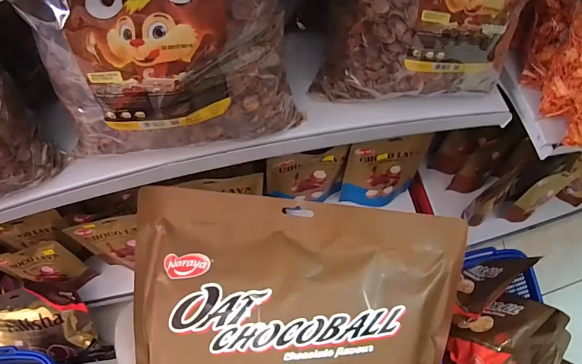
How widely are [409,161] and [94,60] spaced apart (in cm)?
65.2

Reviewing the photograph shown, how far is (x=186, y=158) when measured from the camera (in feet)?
1.387

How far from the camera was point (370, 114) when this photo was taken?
1.576 feet

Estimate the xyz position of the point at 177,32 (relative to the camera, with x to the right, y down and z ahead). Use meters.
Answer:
(-0.077, -0.112, 0.269)

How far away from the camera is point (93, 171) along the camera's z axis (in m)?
0.418

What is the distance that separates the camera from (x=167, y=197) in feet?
1.202

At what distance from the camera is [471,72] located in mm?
427

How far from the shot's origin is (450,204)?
0.936 metres

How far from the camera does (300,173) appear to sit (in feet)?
2.486

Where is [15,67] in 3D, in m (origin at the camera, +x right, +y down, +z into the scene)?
(-0.321, -0.156, 0.385)

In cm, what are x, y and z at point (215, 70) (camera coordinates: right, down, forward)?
(-6.0, -9.5, 32.3)

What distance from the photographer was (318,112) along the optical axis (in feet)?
1.567

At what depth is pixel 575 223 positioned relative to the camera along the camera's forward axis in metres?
1.111
